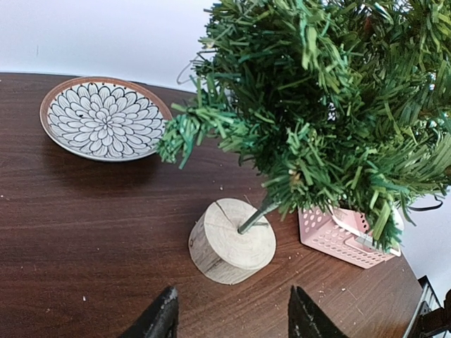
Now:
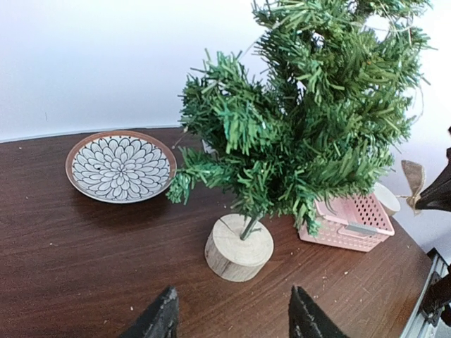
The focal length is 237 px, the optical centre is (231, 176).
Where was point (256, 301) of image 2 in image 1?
[243, 312]
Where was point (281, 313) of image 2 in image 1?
[270, 328]
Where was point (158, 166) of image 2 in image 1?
[152, 126]
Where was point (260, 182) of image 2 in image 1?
[314, 153]
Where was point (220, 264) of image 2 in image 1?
[207, 259]
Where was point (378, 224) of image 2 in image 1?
hidden
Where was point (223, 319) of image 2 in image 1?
[199, 329]
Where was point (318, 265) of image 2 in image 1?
[316, 276]
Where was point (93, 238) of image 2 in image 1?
[53, 197]
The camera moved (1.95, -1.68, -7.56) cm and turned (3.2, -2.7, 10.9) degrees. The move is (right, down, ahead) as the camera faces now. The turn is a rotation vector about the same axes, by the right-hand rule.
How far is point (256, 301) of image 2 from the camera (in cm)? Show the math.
In image 1: (243, 312)
Lens distortion: too large to triangulate
Depth by eye ≈ 31.1 cm
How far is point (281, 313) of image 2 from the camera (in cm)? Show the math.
In image 1: (270, 328)
Lens distortion: too large to triangulate
Depth by eye ≈ 30.5 cm
